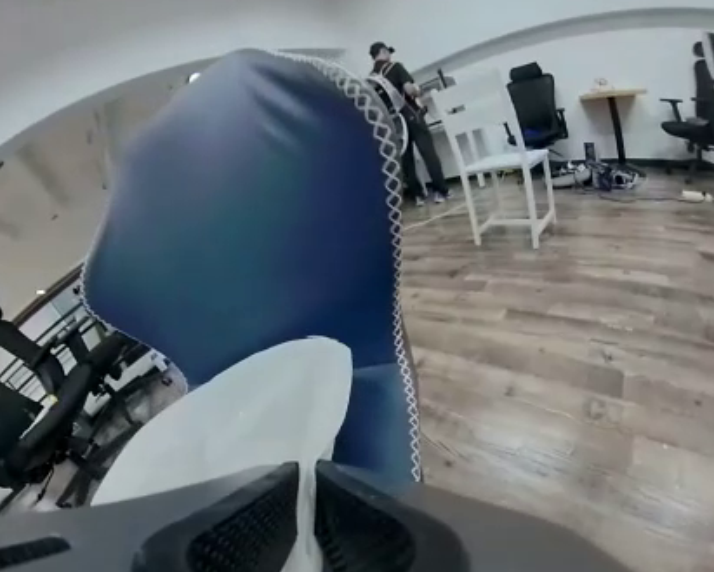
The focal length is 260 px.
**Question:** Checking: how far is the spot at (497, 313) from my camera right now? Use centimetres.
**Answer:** 89.1 centimeters

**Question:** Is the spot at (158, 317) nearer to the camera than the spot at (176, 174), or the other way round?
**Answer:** the spot at (176, 174)

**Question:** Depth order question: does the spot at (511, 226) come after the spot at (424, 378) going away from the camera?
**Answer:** yes

